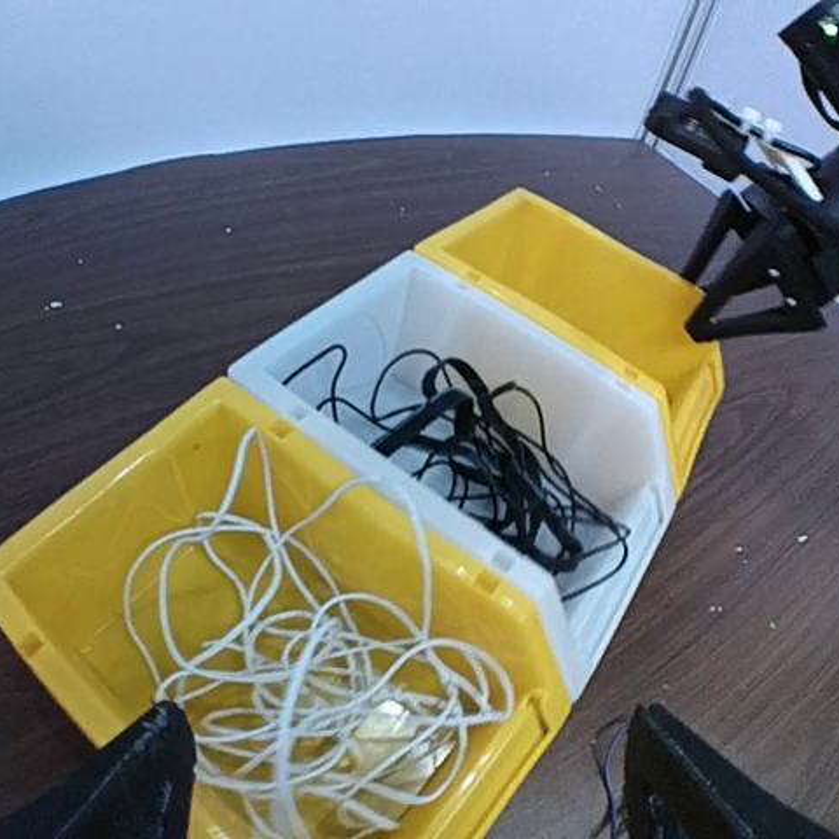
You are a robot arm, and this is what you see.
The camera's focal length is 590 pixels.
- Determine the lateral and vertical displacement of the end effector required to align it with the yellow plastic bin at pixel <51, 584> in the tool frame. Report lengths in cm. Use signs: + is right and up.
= (-12.5, -3.4)
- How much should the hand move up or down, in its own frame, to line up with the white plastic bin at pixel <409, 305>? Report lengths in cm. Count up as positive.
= 2.7
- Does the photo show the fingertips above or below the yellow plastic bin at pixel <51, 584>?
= Below.
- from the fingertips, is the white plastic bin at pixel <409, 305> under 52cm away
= Yes.
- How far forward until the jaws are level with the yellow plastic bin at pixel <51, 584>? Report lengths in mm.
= 76
